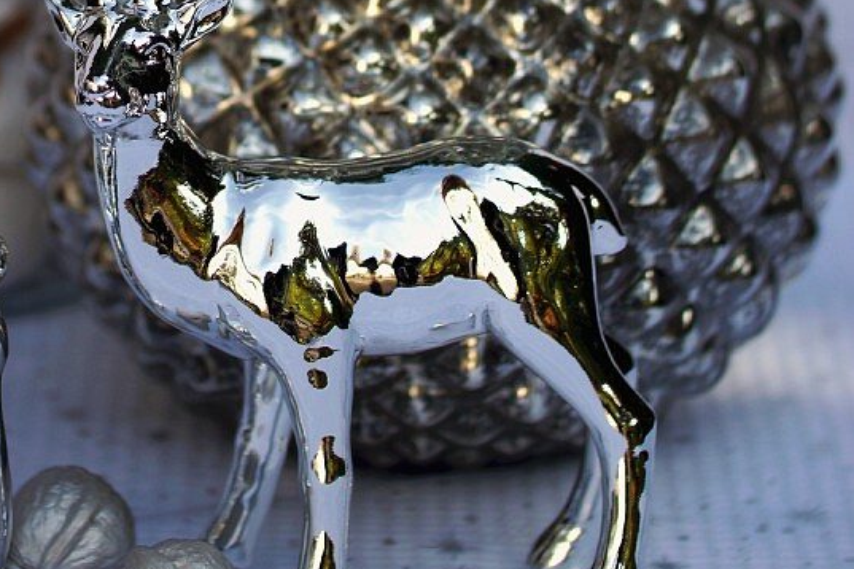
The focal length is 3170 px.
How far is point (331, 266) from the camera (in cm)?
71.3
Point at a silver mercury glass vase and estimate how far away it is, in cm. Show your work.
Location: (501, 58)
Edges: (38, 72), (830, 127)
Size in the image = √((830 − 38)² + (127 − 72)²) = 794 px
Actual size ≈ 19.8 cm
Depth = focal length × actual size ÷ size in the image = 3170 × 19.8 ÷ 794 = 79.1 cm
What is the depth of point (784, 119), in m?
0.808
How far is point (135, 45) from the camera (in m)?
0.693
